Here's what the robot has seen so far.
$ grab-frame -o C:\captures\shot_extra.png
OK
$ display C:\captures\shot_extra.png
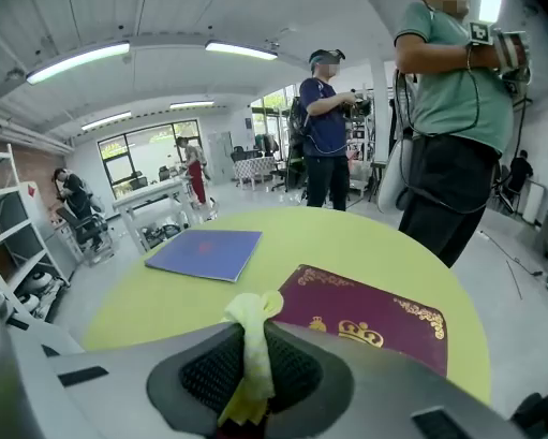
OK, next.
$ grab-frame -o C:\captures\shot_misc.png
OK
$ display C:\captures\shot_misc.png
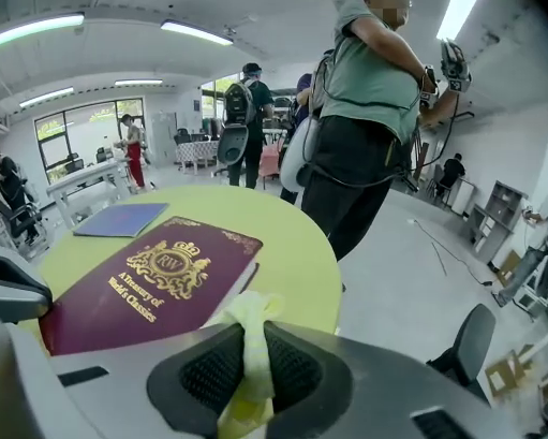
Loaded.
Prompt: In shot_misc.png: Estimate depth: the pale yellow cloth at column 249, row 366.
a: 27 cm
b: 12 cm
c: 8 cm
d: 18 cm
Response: c

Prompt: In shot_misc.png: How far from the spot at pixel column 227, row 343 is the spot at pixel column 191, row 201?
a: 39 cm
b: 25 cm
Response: a

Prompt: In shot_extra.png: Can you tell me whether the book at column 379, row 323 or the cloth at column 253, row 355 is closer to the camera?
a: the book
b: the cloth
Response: b

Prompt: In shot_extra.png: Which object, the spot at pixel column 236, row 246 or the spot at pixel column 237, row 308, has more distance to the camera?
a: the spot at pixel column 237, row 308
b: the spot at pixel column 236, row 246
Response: b

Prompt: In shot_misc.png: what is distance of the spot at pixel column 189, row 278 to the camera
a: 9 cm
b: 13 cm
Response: b

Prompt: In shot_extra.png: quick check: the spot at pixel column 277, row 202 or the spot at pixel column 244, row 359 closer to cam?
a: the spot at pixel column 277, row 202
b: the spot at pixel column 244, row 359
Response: b

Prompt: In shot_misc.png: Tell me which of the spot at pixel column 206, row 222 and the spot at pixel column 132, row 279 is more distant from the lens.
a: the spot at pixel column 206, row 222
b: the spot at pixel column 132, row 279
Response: a

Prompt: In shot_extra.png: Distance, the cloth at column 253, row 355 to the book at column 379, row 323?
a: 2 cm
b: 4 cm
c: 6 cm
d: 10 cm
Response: d

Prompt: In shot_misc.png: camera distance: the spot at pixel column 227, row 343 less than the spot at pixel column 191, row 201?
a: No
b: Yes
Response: b

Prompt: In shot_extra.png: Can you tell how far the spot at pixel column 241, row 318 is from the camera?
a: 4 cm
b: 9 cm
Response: b

